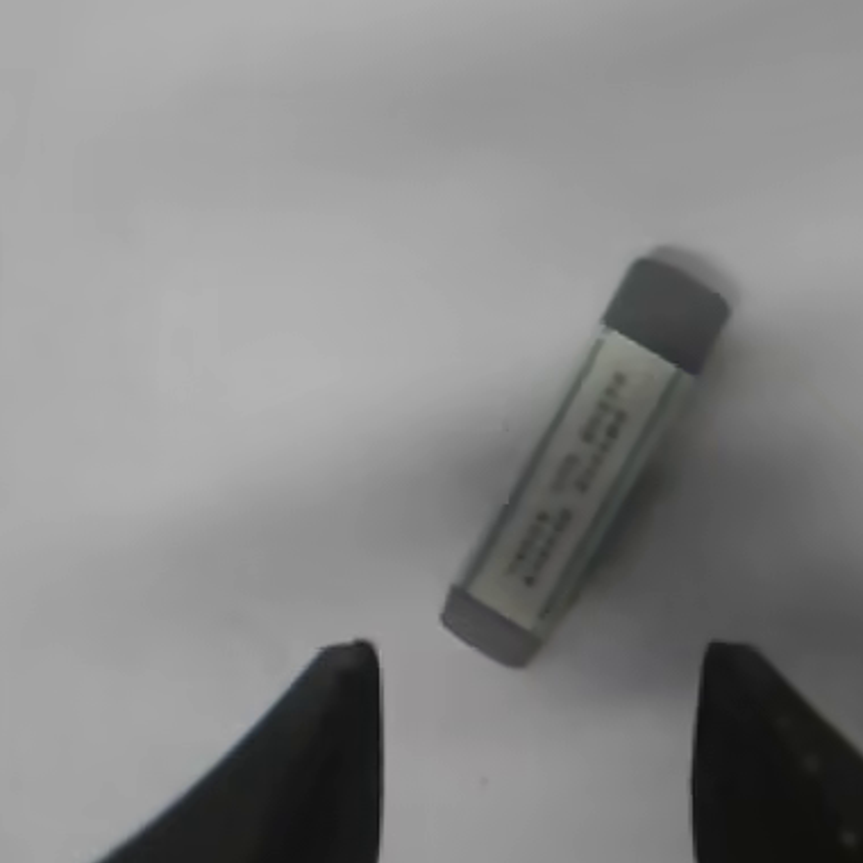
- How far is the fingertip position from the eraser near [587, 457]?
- 4.5 centimetres
